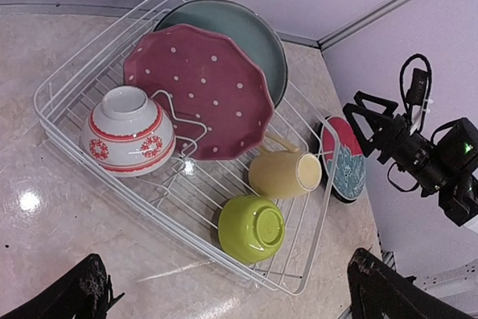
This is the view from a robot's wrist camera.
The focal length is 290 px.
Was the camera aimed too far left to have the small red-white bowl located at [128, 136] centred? no
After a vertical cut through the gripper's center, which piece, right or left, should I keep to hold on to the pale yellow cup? right
